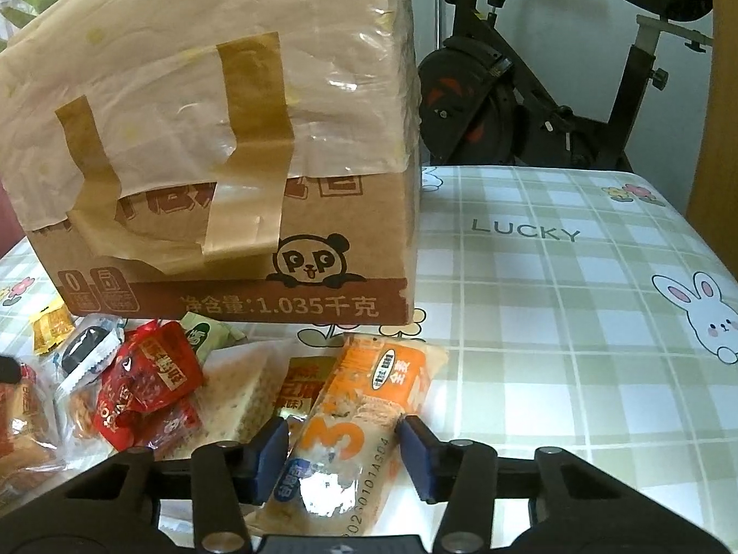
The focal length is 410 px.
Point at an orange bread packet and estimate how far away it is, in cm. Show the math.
Position in the image: (362, 418)
Opposite edges: (306, 419), (397, 469)
Size in the image = sqrt((397 - 306)^2 + (469 - 419)^2) = 104 px
Actual size: about 4.2 cm
Distance from the camera = focal length * actual size / size in the image = 410 * 4.2 / 104 = 16.6 cm
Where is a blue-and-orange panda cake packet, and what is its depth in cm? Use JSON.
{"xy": [2, 440], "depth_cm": 16.3}
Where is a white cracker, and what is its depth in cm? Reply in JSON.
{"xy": [242, 396], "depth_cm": 18.0}
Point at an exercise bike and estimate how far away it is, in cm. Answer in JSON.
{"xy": [536, 102], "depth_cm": 88.4}
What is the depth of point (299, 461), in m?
0.148
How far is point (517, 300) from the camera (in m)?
0.236
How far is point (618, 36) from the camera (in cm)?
72.8
